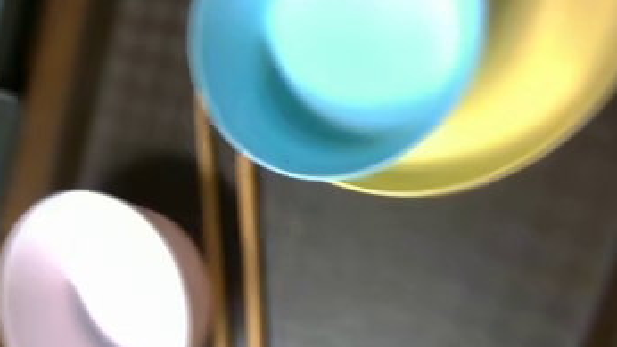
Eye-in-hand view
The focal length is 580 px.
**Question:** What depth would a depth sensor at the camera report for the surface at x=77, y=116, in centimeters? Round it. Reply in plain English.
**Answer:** 33 centimeters, roughly.

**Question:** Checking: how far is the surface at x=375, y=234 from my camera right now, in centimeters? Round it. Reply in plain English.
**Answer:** It's roughly 28 centimeters from the lens.

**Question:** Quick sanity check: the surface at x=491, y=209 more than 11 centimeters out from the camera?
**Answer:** yes

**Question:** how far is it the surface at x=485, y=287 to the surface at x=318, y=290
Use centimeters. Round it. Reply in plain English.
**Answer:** About 8 centimeters, straight-line.

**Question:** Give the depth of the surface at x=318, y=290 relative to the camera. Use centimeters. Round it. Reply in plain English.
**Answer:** Estimated at 29 centimeters.

